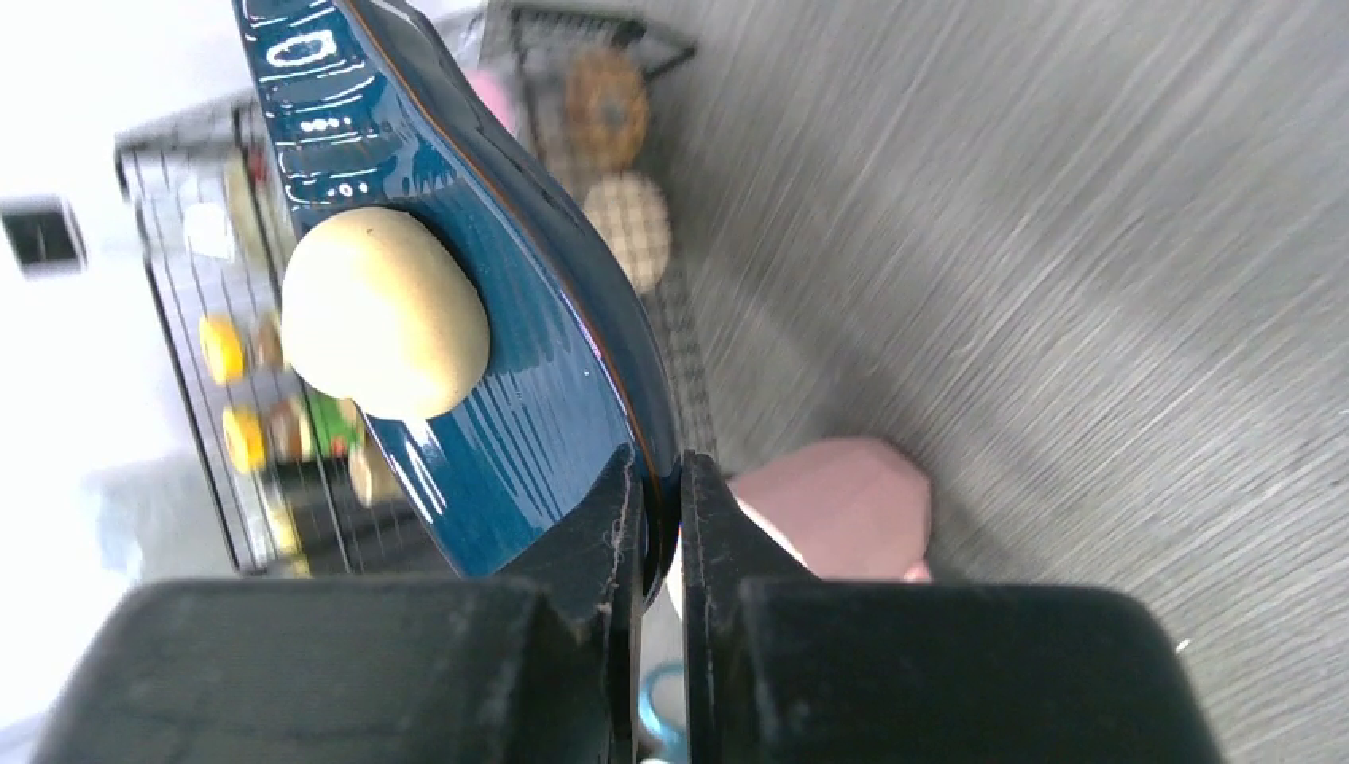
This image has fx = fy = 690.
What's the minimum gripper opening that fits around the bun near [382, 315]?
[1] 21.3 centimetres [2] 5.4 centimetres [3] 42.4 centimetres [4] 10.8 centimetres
[2]

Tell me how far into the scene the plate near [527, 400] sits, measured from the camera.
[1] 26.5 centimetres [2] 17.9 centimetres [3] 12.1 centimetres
[2]

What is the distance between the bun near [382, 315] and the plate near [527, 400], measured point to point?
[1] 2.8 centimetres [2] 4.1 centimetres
[2]

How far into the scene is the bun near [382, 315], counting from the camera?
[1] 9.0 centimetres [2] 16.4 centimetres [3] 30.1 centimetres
[2]

